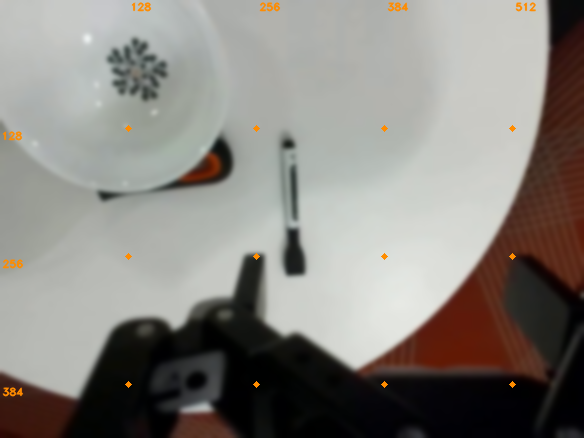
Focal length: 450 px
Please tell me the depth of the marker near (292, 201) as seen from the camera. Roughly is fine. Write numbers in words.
Thirty-eight centimetres.
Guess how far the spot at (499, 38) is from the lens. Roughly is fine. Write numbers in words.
Thirty-four centimetres.
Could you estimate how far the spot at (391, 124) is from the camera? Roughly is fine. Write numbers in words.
Thirty-seven centimetres.
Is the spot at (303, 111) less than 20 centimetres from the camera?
Nope.
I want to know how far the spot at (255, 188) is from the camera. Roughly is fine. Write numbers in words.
Thirty-eight centimetres.
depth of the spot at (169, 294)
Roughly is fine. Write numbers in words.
Forty-two centimetres.
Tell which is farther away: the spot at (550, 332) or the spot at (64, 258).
The spot at (64, 258).
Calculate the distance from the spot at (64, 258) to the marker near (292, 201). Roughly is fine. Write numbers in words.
Twenty-one centimetres.
